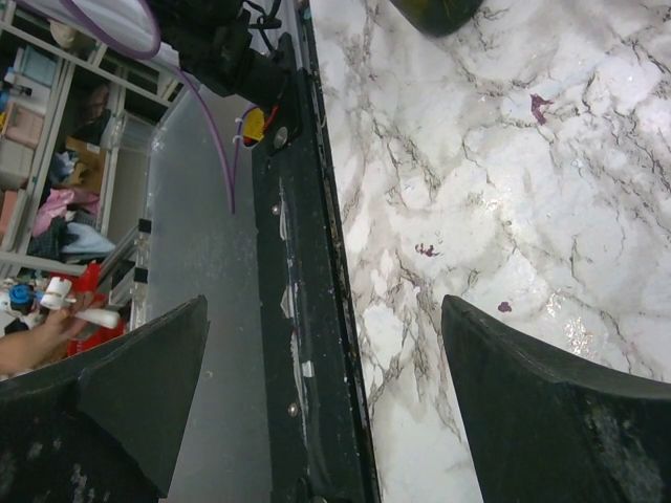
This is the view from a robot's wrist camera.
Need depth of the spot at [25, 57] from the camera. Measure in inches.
Approximately 87.5 inches.
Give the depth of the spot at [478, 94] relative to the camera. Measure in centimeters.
Approximately 33.8 centimeters.
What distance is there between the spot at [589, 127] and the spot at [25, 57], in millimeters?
Approximately 2888 millimeters.
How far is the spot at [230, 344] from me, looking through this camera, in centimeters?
Approximately 53.2 centimeters.
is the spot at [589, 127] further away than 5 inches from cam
Yes.
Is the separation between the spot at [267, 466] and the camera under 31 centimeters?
No.
